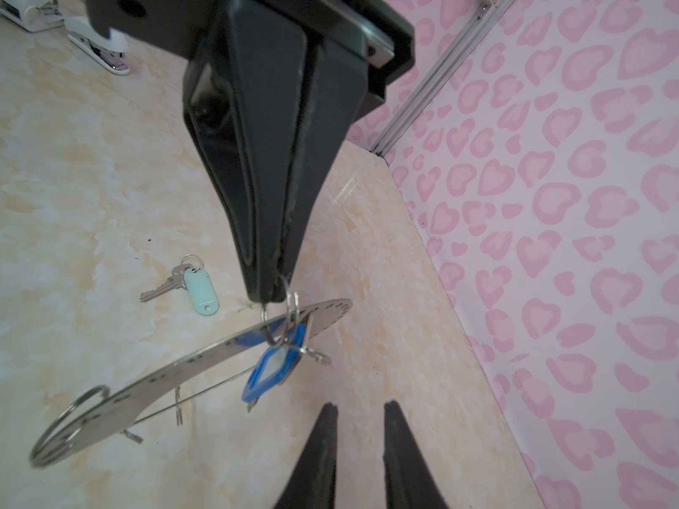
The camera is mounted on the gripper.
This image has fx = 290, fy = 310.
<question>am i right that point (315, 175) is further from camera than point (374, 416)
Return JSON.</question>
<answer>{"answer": false}</answer>
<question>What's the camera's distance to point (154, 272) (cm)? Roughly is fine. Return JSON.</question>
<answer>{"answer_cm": 27}</answer>
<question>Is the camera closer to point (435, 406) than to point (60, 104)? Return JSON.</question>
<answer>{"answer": false}</answer>
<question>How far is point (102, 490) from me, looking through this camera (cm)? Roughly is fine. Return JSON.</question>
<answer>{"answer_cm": 19}</answer>
